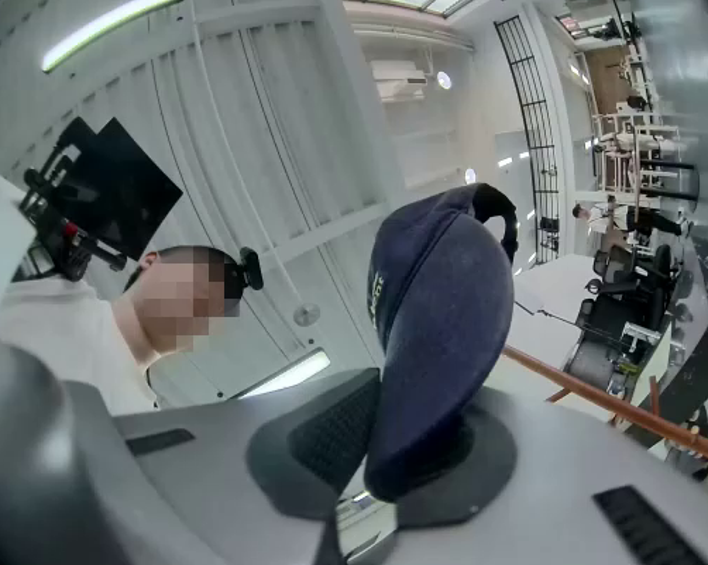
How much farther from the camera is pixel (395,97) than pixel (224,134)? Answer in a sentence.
My estimate is 2.52 meters.
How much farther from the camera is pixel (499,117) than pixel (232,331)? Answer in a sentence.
My estimate is 2.20 meters.
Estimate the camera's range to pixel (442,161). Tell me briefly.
Estimated at 4.93 meters.
